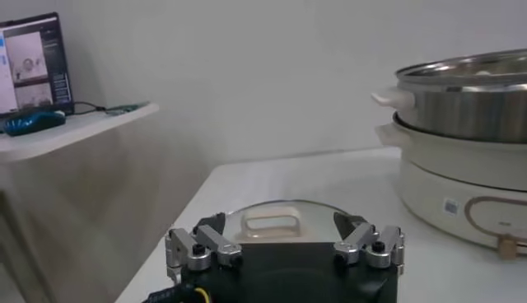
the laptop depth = 724 millimetres.
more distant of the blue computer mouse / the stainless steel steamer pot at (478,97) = The blue computer mouse.
